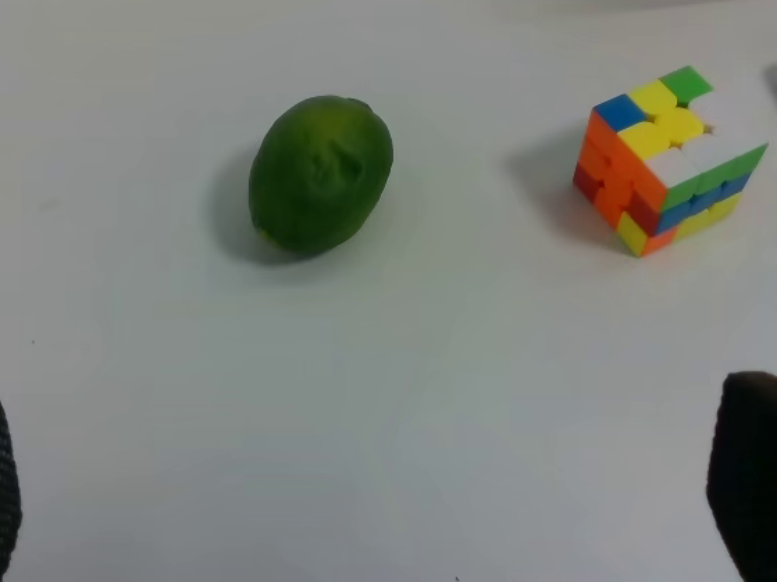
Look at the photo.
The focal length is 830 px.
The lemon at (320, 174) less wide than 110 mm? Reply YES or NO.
YES.

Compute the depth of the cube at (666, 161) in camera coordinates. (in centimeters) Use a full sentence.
The cube at (666, 161) sits 30.8 cm from the camera.

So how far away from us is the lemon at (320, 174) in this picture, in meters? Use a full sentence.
The lemon at (320, 174) is at a depth of 0.318 m.

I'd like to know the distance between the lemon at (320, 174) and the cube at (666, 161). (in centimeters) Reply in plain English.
Straight-line distance, the lemon at (320, 174) to the cube at (666, 161): 12.7 cm.

